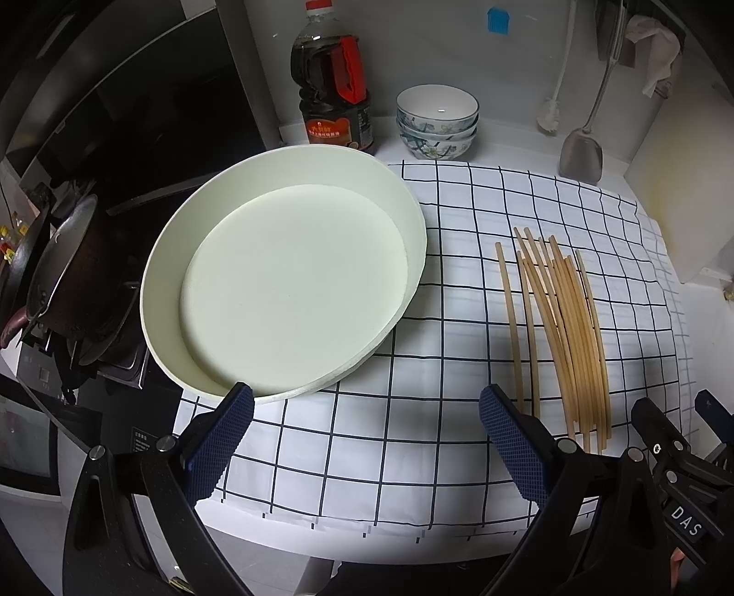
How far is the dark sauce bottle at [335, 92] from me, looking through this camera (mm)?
Approx. 285 millimetres.

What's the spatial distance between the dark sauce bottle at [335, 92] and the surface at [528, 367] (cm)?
Approx. 39.4 centimetres.

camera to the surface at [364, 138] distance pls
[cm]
Approx. 35.3 centimetres.

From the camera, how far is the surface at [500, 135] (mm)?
Approx. 392 millimetres.

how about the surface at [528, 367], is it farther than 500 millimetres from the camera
Nope.

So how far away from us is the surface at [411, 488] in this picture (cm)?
Approx. 20.1 centimetres.

